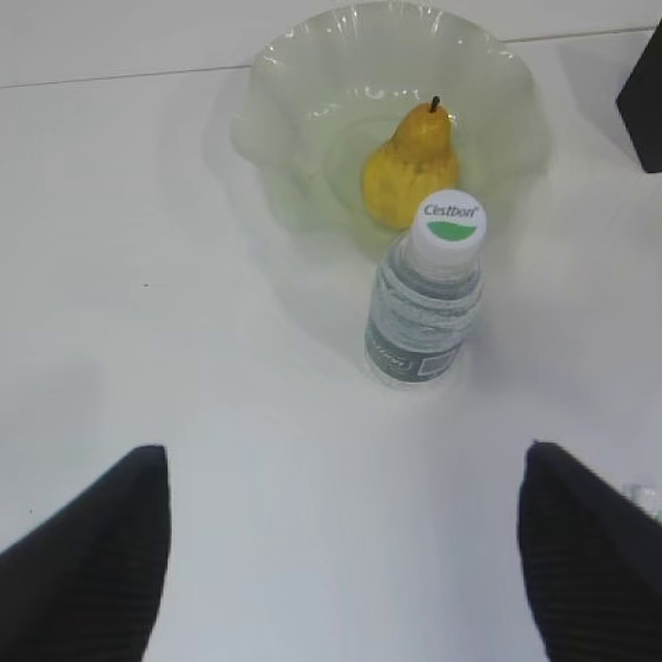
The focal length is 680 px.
Move the end effector until it points at the yellow pear — how far in each direction, sideways and vertical?
[a] right by 4.8 cm and up by 0.1 cm
[b] left by 4.8 cm and up by 0.1 cm
a

How far ahead, along the approach direction, is the bottle from the gripper fingers?
[a] 20.8 cm
[b] 43.3 cm
[c] 4.8 cm
[d] 10.0 cm
a

Tell me how far into the scene the yellow pear sits, measured from the camera.
[a] 44.6 cm
[b] 26.4 cm
[c] 75.3 cm
a

